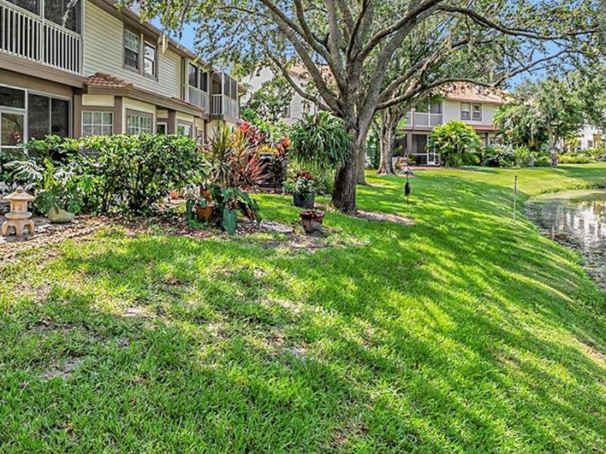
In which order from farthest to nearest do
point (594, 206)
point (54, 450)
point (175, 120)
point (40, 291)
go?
point (594, 206) → point (175, 120) → point (40, 291) → point (54, 450)

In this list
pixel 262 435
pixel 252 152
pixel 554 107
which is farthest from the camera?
pixel 554 107

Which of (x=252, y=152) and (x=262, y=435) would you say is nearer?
(x=262, y=435)

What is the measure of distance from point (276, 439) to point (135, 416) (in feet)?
2.61

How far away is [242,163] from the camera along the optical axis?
37.8 feet

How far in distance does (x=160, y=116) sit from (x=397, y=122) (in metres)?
12.8

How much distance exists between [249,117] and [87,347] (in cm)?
2594

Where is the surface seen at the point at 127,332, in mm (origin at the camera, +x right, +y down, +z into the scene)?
(-1400, 798, 3913)

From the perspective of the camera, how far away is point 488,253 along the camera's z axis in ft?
34.1

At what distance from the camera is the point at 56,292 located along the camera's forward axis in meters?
4.38

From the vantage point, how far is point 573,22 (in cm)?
1163

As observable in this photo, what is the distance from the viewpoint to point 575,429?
14.6 ft

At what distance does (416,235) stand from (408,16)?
13.8 ft

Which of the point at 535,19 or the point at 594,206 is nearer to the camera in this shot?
the point at 535,19

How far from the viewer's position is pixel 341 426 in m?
3.43

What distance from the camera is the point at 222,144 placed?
1122 centimetres

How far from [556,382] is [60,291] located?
4.44 meters

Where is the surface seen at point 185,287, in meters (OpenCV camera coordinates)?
(-1.26, 0.59, 5.18)

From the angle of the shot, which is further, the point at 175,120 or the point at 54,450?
the point at 175,120

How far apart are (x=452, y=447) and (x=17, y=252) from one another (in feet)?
15.7

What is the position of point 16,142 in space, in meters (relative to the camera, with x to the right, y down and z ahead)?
(-6.12, -1.78, 9.76)

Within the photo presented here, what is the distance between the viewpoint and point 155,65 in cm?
1710

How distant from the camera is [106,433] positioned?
271 centimetres
